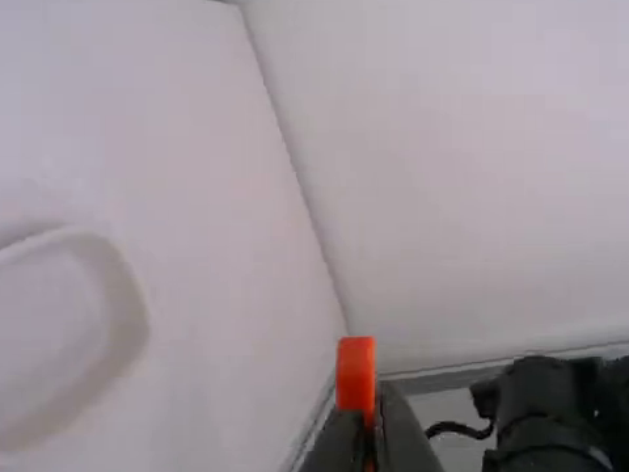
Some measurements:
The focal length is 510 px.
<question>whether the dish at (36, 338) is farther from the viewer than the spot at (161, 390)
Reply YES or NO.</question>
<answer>NO</answer>
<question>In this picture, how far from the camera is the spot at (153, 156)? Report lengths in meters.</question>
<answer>0.634 m</answer>
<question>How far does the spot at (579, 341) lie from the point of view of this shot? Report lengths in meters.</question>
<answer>0.886 m</answer>
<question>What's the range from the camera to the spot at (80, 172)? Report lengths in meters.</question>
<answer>0.531 m</answer>
